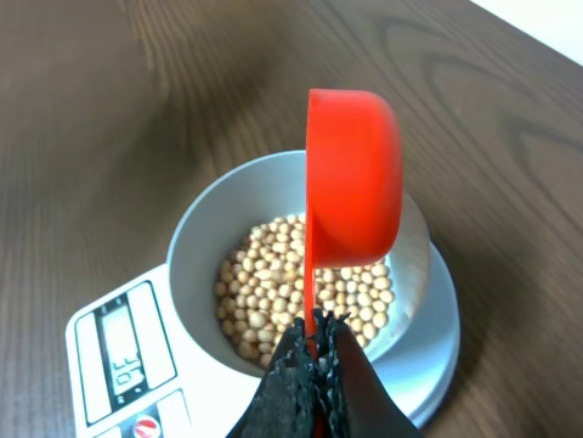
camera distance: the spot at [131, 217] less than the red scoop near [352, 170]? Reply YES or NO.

NO

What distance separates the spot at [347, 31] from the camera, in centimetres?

Around 43cm.

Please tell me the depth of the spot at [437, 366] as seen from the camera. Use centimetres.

Somewhere near 19cm.

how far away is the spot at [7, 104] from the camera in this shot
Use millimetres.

The camera is 436mm from the spot at [7, 104].

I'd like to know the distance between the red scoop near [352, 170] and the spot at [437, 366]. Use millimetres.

approx 127mm

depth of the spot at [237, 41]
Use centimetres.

Looks like 45cm.

